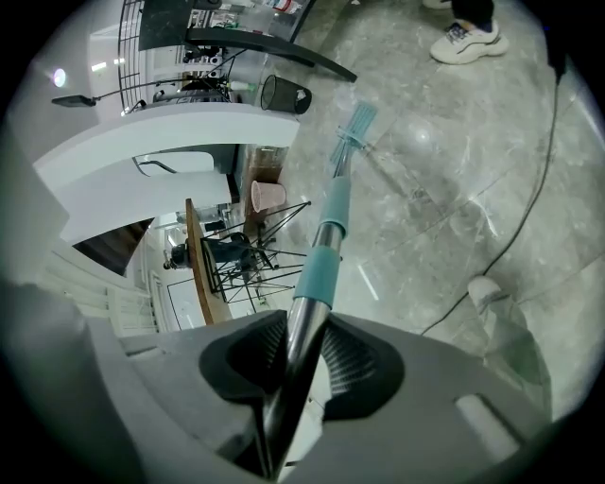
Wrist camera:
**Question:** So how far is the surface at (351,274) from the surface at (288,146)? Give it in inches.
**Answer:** about 41.8 inches

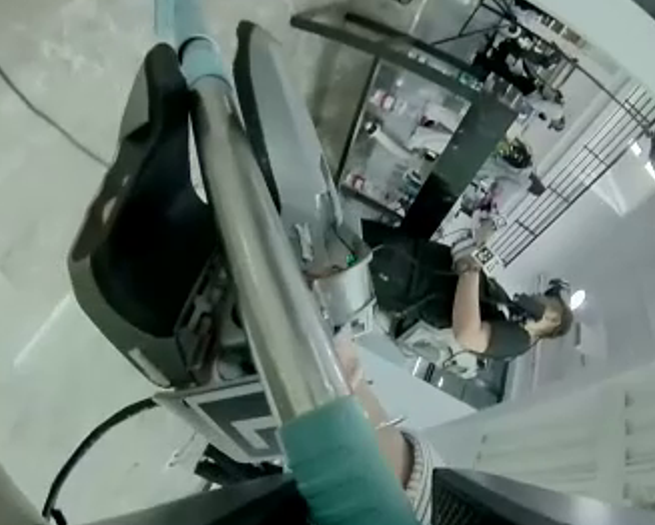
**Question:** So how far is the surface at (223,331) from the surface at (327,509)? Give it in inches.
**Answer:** about 3.6 inches

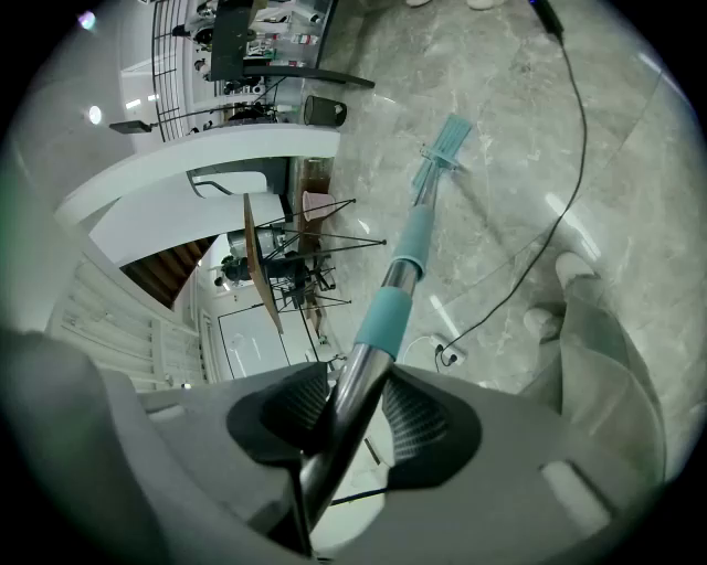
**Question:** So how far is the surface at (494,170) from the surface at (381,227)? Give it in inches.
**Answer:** about 26.7 inches

